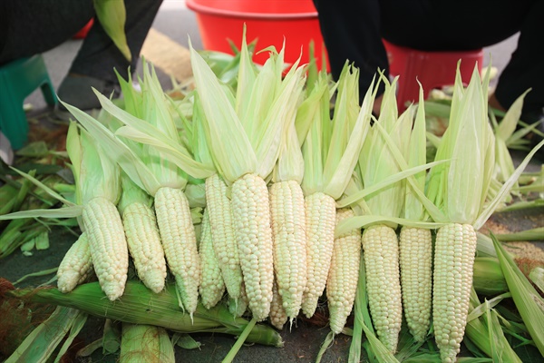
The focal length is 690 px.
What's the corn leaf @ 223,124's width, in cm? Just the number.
4.0
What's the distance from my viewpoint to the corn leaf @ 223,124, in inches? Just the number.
31.4
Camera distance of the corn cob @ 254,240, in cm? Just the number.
72.9
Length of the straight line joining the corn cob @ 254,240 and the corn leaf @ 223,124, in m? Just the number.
0.150
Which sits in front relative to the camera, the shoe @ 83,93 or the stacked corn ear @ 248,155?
stacked corn ear
